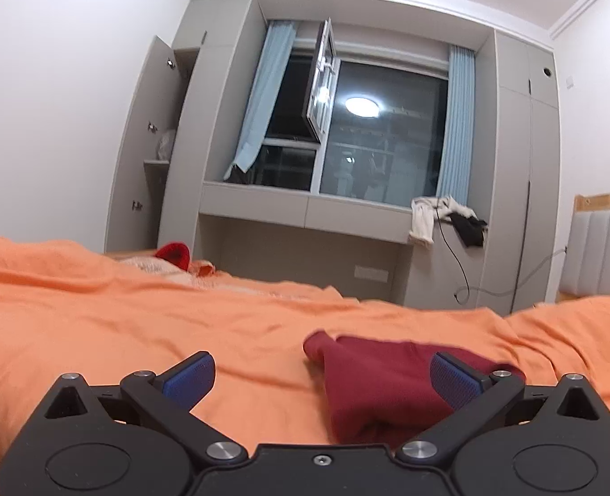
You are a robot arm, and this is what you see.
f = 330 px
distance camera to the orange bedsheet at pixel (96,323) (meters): 0.414
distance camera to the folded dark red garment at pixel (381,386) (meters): 0.265
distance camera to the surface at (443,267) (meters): 1.924
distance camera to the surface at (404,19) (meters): 2.149
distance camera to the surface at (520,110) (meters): 1.862
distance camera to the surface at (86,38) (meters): 1.318
